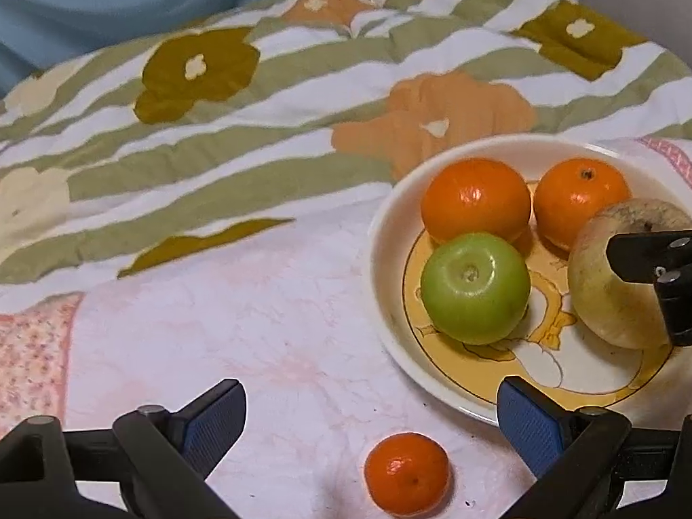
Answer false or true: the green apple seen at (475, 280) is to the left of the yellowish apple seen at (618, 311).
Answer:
True.
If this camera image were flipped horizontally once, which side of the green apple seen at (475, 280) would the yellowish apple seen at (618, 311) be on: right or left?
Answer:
Left.
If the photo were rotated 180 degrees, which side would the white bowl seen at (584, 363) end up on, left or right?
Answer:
Left.
